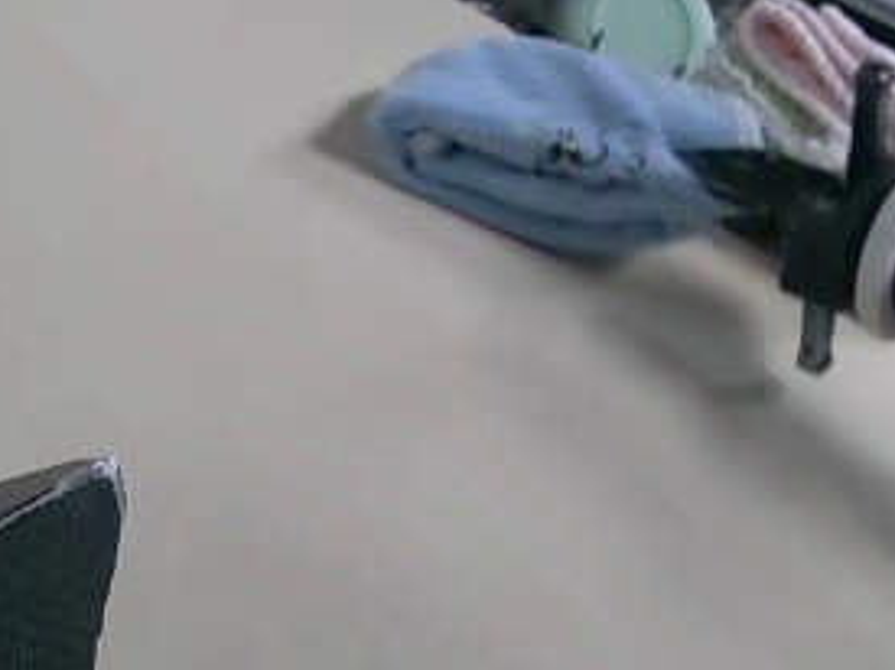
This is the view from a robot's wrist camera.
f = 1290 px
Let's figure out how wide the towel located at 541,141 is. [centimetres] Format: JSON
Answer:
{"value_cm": 14.1}
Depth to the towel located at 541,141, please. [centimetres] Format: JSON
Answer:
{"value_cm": 51.2}
